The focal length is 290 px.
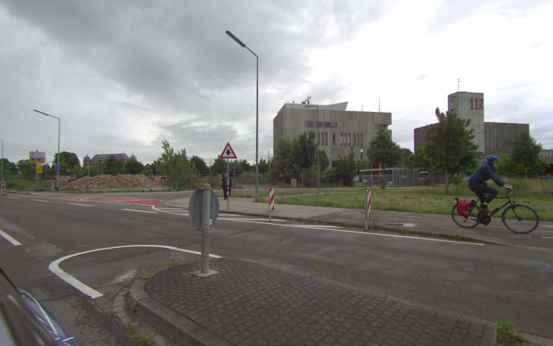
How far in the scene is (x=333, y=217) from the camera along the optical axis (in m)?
11.3

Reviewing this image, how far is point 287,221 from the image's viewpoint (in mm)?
10394

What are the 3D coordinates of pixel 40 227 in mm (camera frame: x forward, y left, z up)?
(10048, 8103, -1893)

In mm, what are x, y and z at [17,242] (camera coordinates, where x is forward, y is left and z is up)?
(7650, 6790, -1811)

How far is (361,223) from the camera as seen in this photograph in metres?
9.65

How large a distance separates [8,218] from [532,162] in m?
53.0

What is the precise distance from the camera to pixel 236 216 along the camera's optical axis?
12.4 m

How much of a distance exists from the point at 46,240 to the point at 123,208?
10.4 meters

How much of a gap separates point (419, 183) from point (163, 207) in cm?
4417

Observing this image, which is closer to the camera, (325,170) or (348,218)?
(348,218)

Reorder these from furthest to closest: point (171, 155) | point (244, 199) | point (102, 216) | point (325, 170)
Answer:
point (325, 170), point (171, 155), point (244, 199), point (102, 216)

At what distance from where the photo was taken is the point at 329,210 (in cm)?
1349

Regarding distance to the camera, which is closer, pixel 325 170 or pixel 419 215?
pixel 419 215

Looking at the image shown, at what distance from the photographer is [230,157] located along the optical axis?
42.9 ft

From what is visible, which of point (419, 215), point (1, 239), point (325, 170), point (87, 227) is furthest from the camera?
point (325, 170)

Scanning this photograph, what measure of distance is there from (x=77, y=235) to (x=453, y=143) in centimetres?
2519

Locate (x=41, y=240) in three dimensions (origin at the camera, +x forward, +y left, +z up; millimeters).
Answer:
(7852, 6294, -1816)

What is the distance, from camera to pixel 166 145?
37.1 meters

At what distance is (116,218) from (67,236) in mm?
4860

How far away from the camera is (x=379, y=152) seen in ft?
113

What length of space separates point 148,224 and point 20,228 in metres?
4.18

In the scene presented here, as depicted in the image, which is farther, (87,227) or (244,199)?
(244,199)

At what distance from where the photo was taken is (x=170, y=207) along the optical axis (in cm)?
1880
